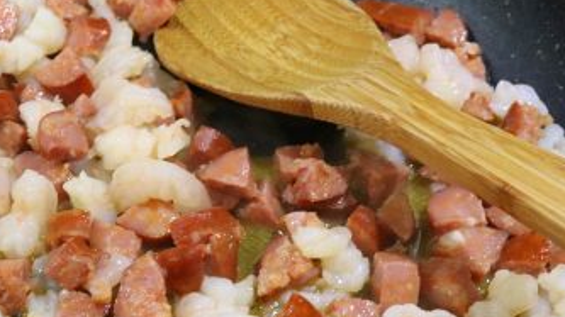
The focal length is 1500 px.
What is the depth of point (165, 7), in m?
0.48
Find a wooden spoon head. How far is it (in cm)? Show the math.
Position in the image: (280, 46)
Edges: (173, 17), (401, 83)
Size in pixels = √((401 − 173)² + (83 − 17)²) = 237 px
Real size ≈ 7.2 cm
Depth = focal length × real size ÷ size in pixels = 1500 × 7.2 ÷ 237 = 45.6 cm
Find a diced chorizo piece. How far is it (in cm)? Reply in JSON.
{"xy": [139, 299], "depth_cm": 41.4}
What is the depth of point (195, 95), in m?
0.47
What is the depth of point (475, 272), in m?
0.42
